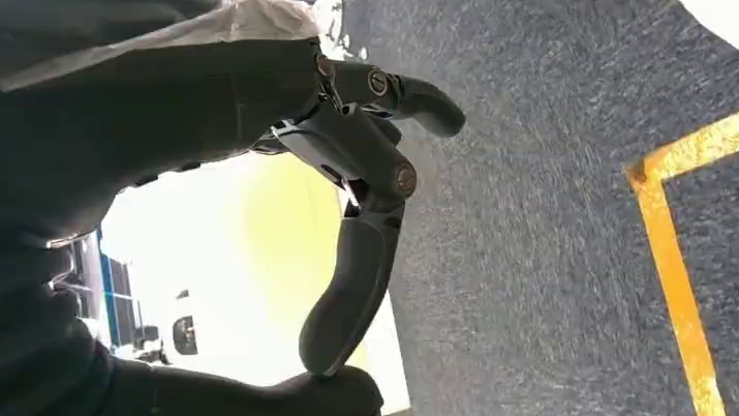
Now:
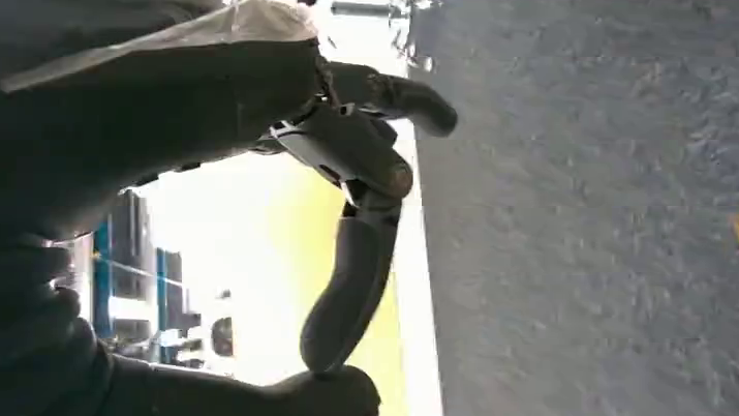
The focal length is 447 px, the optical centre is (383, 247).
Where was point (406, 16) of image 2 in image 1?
[338, 7]
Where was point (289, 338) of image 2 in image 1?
[252, 332]
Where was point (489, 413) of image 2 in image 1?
[448, 375]
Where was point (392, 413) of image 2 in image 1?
hidden
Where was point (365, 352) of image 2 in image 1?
hidden
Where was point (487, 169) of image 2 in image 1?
[426, 148]
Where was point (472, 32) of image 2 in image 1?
[401, 20]
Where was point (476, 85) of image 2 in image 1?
[409, 69]
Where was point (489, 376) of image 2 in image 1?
[445, 341]
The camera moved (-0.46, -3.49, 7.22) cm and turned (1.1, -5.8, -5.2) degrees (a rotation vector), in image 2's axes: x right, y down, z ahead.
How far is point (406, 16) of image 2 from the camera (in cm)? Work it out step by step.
Same point in image 1: (338, 7)
Lens distortion: small
Corrected for the turn = (338, 7) rotated by (-1.1, 5.8, 5.2) degrees = (405, 18)
Parallax in y = 18 - 16 = 2 px, too small to triangulate
Depth ≈ 183.1 cm
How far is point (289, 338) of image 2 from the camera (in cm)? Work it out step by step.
Same point in image 1: (252, 332)
Lens distortion: small
Corrected for the turn = (252, 332) rotated by (-1.1, 5.8, 5.2) degrees = (292, 329)
Parallax in y = 329 - 338 = -9 px, too small to triangulate
Depth ≈ 216.4 cm
